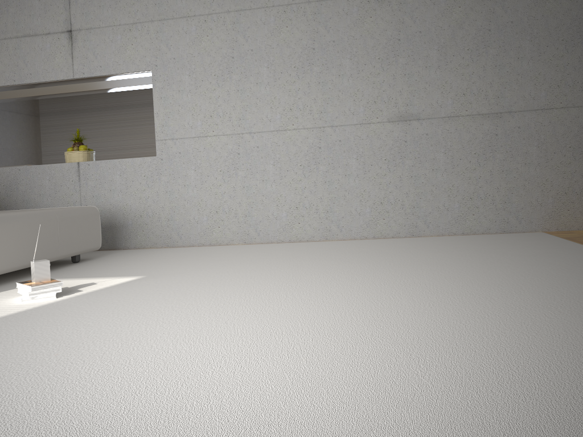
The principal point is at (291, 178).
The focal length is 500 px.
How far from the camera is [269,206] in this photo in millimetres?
5334

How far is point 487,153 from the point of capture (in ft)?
16.3

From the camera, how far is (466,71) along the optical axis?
5.01 m

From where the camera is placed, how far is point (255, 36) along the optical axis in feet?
17.6

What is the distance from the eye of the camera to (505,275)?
116 inches

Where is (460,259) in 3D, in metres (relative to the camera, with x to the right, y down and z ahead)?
(1.20, 0.58, 3.58)

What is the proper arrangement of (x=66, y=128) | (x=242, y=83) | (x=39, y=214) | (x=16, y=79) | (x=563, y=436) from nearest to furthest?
(x=563, y=436), (x=39, y=214), (x=242, y=83), (x=16, y=79), (x=66, y=128)

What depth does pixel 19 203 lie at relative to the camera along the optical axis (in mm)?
5823

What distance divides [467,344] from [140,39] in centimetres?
491

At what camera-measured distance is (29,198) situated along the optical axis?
19.0ft

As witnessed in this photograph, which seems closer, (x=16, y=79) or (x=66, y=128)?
(x=16, y=79)

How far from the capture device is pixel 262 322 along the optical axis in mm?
2247

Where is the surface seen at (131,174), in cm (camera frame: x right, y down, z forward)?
(-178, -4, 559)

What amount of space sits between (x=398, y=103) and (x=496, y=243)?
1683mm

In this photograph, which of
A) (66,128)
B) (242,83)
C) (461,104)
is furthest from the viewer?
(66,128)

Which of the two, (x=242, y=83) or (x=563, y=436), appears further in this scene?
(x=242, y=83)

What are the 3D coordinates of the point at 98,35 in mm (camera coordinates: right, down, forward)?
(-2168, -1607, 5663)

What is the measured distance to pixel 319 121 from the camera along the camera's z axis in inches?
207

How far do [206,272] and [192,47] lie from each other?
2789 millimetres

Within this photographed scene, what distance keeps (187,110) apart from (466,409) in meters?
4.68

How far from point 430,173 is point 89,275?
129 inches

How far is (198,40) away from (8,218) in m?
2.71

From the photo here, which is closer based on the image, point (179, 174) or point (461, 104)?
point (461, 104)
